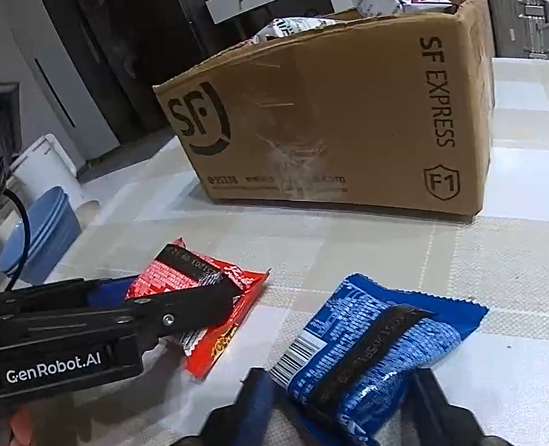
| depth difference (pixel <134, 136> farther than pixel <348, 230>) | 2680mm |
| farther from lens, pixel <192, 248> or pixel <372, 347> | Pixel <192, 248> |
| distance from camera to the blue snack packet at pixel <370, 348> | 119mm |
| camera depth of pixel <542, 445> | 82mm |
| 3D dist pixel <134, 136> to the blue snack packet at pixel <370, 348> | 3155mm |
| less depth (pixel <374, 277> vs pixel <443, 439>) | Pixel <443, 439> |
